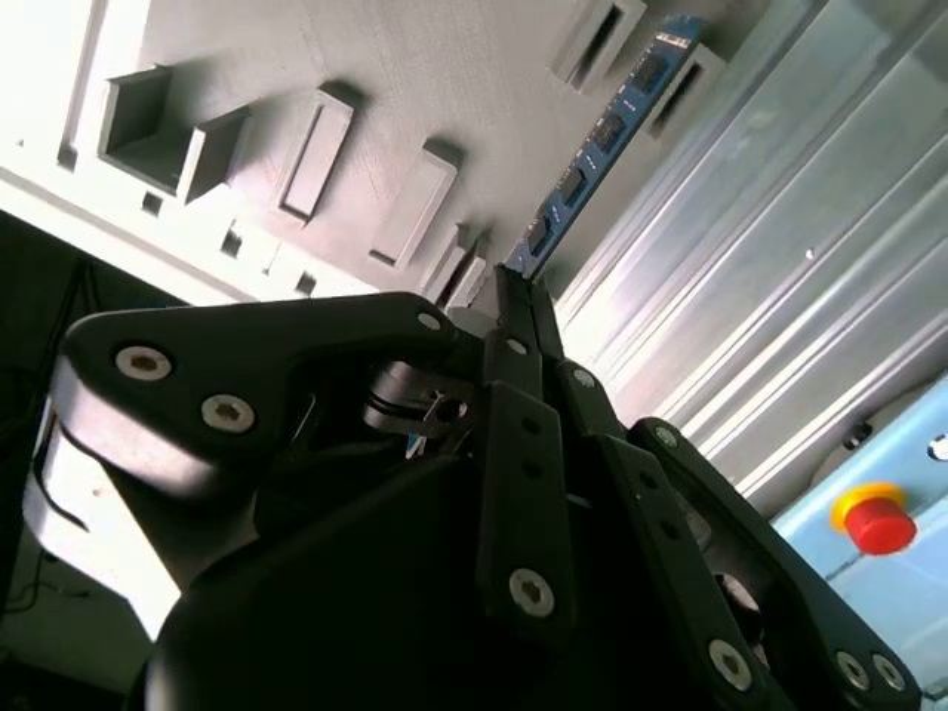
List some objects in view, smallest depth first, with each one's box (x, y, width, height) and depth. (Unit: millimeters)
gray slotted block: [99, 67, 150, 137], 221 mm
aluminum profile: [557, 1, 391, 513], 281 mm
red emergency stop button: [832, 483, 85, 72], 286 mm

